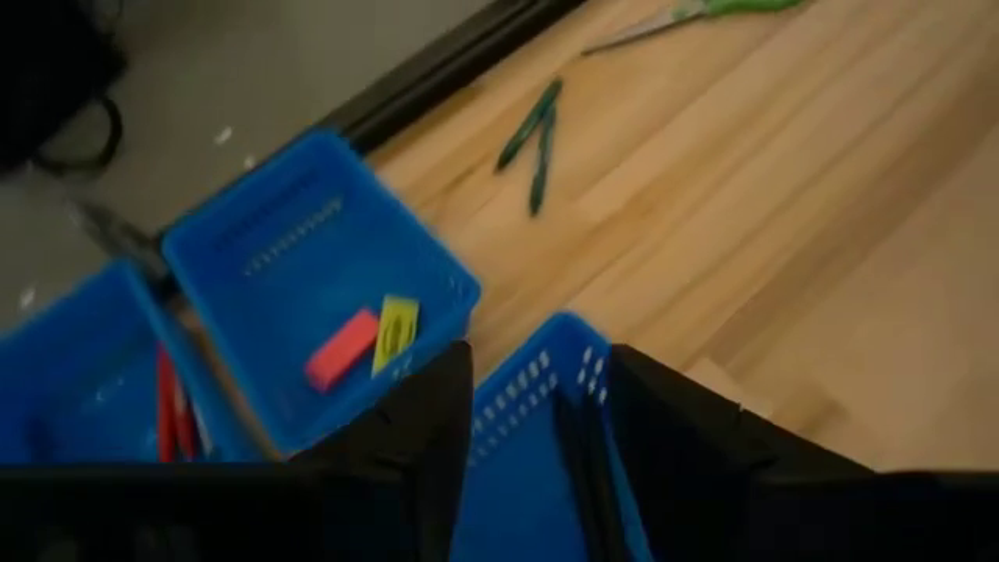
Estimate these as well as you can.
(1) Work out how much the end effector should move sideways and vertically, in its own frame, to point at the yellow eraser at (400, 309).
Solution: left by 69 mm, down by 55 mm
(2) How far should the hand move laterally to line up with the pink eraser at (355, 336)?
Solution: left by 94 mm
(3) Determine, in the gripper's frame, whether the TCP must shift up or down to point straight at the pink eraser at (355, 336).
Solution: down
